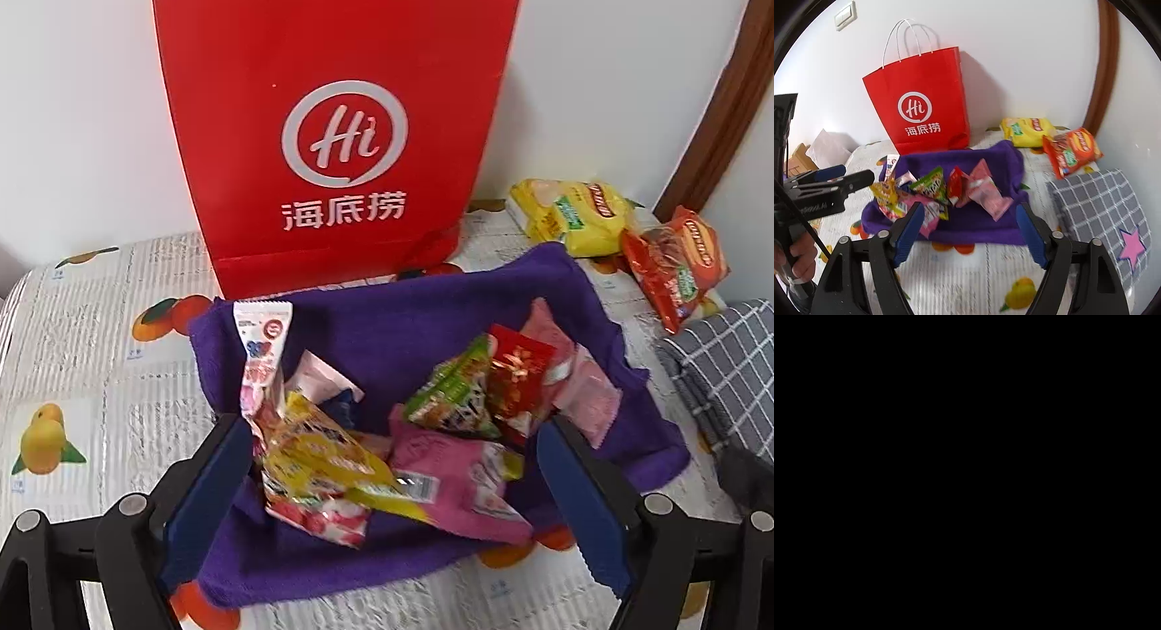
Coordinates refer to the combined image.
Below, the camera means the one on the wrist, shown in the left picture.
is the spot at column 145, row 213 closer than 0.92 metres to the camera
Options: Yes | No

Yes

Say whether the red paper bag located at column 336, row 111 sits closer to the lens than the purple towel located at column 402, row 319 does.
Options: Yes | No

Yes

The spot at column 411, row 531 or the spot at column 128, row 341, farther from camera?
Options: the spot at column 411, row 531 | the spot at column 128, row 341

the spot at column 128, row 341

